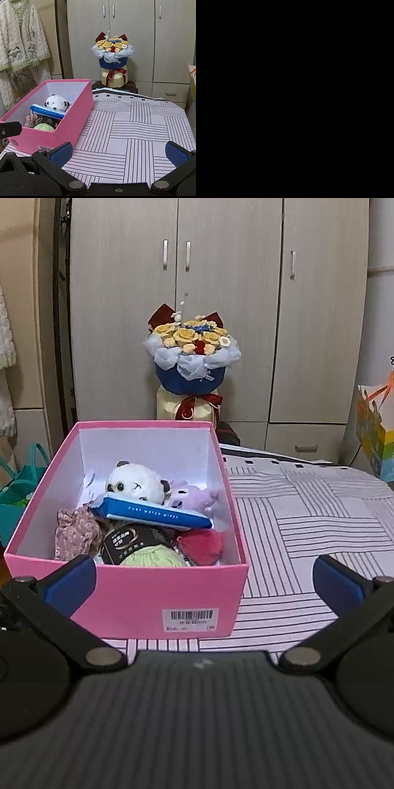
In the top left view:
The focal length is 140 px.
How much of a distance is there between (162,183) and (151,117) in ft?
1.523

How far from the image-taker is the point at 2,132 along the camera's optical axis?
14.8cm

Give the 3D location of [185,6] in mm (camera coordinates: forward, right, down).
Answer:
(811, 644, -754)

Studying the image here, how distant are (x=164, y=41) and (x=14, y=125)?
45.20 inches

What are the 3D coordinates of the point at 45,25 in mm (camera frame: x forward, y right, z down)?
(1231, -533, -717)

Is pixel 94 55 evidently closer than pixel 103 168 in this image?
No

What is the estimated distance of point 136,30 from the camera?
1017 millimetres

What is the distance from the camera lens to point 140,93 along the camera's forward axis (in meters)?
1.248

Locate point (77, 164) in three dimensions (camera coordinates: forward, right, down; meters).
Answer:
(0.339, -0.057, 0.167)

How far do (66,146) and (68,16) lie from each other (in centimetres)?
123.1

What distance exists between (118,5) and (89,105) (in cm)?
88.4

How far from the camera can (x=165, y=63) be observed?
3.523ft

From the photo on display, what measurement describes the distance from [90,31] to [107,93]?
682 millimetres

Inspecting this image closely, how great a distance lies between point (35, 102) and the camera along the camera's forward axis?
516mm

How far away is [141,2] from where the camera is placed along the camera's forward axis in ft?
2.947

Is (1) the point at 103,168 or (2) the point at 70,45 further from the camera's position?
(2) the point at 70,45

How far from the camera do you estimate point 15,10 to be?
900 millimetres

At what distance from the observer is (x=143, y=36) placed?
3.351ft

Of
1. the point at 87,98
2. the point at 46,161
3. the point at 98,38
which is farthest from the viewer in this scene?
the point at 98,38

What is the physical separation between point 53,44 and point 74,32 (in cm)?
31.0

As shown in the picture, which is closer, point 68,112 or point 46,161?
point 46,161

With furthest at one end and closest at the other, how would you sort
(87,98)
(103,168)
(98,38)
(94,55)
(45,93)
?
(94,55), (98,38), (45,93), (87,98), (103,168)

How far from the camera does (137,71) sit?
116.7cm
